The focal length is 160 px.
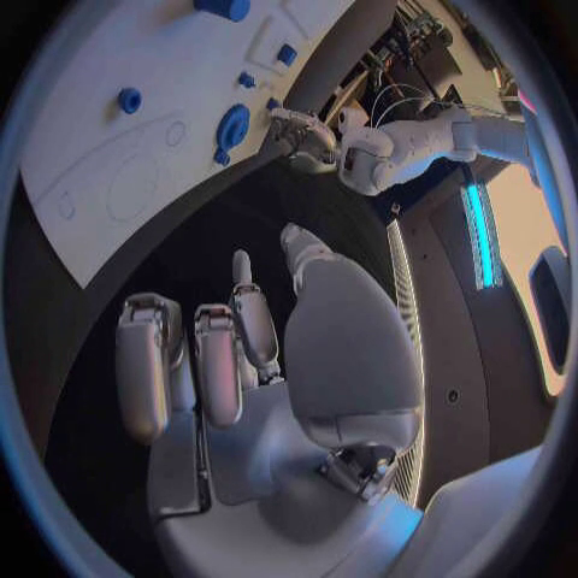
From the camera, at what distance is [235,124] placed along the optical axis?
0.180m

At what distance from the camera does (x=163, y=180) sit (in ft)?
0.487

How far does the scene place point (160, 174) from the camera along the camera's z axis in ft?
0.452

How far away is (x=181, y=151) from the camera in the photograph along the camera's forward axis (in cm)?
14.5

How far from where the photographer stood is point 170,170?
14.9 centimetres

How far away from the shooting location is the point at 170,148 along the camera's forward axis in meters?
0.127

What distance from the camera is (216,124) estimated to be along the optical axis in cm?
16.5

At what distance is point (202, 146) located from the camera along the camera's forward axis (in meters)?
0.175

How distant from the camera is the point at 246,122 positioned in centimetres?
19.2
